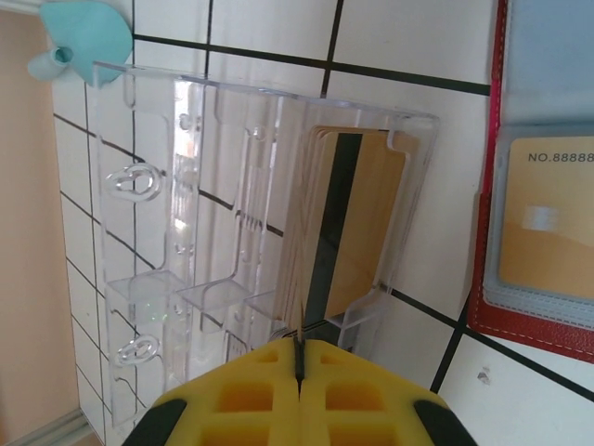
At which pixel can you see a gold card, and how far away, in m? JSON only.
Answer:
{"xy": [548, 223], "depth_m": 0.126}

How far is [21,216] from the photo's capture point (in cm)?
48.6

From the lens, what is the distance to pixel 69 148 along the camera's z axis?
43.1 centimetres

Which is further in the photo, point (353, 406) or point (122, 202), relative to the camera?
point (122, 202)

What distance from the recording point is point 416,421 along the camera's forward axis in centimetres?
5.7

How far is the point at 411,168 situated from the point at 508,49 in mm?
56

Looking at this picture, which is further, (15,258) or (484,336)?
(15,258)

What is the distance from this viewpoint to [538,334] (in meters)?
0.138

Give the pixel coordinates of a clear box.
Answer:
[186, 233]

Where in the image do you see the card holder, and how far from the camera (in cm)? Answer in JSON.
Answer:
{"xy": [520, 325], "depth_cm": 14.1}

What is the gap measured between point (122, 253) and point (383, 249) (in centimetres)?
31.6

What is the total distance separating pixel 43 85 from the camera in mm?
442

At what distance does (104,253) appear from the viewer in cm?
41.7

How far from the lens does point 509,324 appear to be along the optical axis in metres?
0.143

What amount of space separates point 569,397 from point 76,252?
20.81 inches

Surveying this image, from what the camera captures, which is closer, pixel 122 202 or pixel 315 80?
pixel 315 80

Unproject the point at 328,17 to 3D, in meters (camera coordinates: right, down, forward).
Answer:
(0.016, -0.102, 0.179)

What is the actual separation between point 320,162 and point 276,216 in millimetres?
99

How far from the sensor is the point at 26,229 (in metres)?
0.494

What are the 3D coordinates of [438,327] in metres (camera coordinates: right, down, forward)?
(0.068, 0.049, 0.173)
